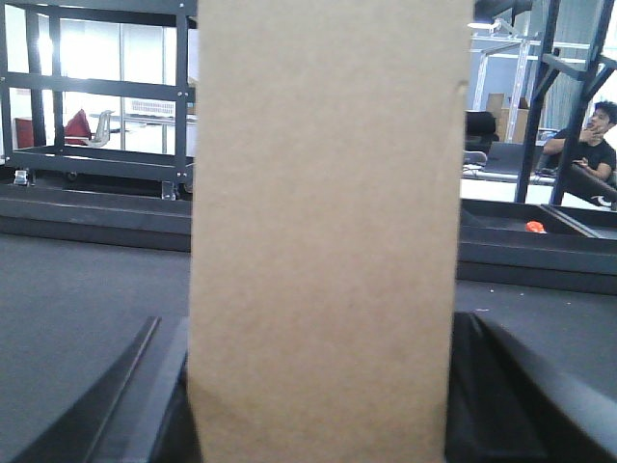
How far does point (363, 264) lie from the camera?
92 mm

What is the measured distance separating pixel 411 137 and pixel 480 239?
101.3cm

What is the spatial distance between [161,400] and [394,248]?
0.05 metres

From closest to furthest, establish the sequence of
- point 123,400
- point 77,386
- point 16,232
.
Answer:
1. point 123,400
2. point 77,386
3. point 16,232

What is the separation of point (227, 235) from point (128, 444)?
38 mm

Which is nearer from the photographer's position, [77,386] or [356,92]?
[356,92]

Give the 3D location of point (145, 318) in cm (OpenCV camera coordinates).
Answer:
(-24.6, 15.5, 72.2)

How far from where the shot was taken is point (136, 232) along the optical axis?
3.489 feet

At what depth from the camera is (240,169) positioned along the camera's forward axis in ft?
0.30

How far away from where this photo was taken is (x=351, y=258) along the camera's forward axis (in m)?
0.09

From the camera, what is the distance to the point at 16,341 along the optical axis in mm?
654

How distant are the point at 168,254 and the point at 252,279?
0.97 metres

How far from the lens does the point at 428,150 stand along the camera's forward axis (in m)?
0.09

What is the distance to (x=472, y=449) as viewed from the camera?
7.5 cm

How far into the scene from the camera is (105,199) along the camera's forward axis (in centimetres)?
115.7

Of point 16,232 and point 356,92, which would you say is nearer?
point 356,92

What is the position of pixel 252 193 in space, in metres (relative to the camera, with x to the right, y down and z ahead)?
(-0.011, -0.004, 0.092)

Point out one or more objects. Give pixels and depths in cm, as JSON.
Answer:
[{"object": "upright tan cardboard box", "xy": [324, 231], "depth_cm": 9.2}]
